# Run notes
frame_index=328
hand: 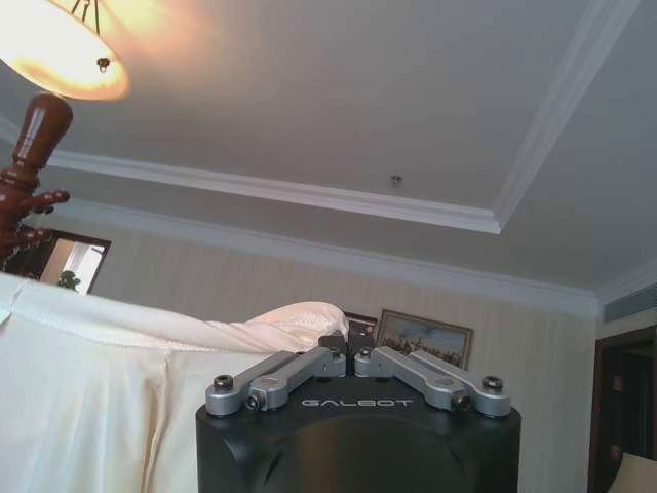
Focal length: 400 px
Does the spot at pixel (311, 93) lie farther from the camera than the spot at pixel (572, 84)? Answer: Yep.
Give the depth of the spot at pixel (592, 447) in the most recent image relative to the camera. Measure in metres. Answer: Approximately 3.00 m.
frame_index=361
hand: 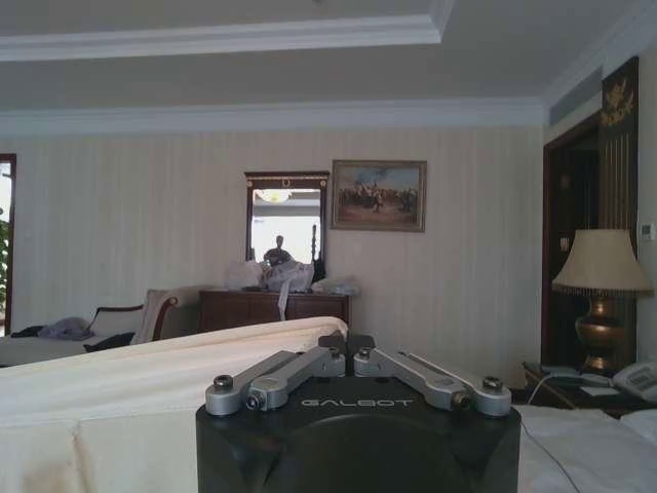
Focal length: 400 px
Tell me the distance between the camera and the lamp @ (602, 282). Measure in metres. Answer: Approximately 1.91 m.
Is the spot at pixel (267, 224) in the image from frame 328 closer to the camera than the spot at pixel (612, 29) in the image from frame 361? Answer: Nope.
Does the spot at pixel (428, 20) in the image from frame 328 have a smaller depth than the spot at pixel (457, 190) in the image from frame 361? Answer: Yep.
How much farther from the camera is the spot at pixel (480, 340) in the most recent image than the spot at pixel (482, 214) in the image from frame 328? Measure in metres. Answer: 0.61 m.
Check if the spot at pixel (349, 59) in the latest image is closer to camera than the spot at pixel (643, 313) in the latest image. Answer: Nope.
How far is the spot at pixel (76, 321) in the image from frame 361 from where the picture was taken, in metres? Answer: Approximately 3.64 m.
